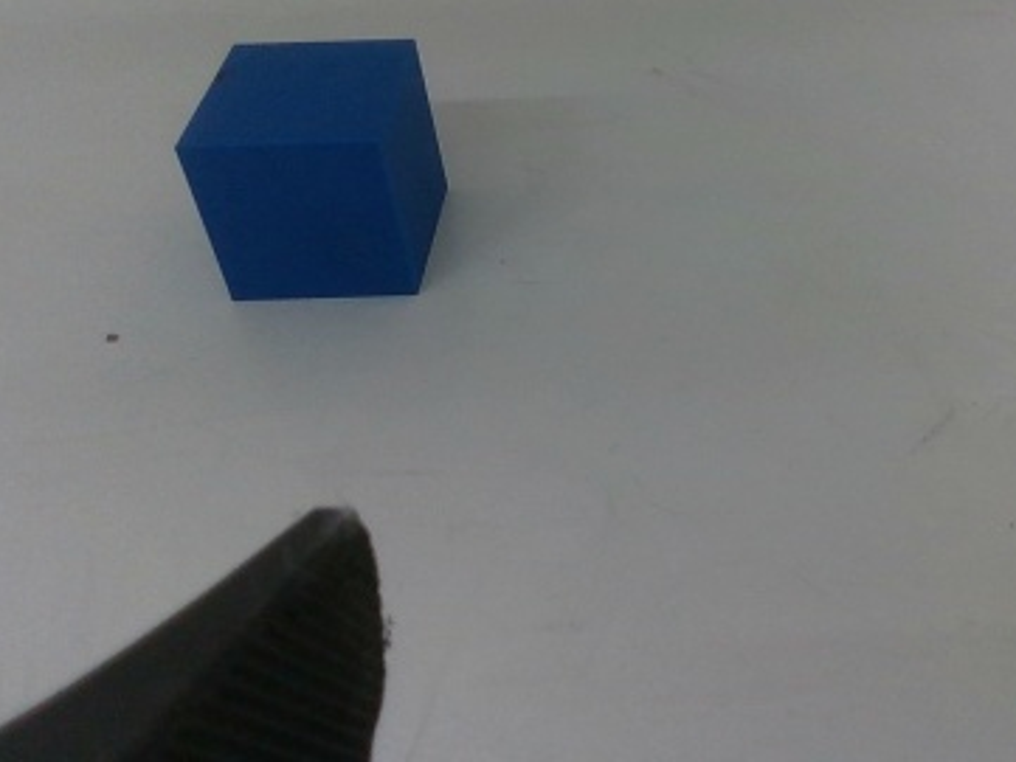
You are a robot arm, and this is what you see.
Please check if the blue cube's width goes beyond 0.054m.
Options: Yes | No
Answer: Yes
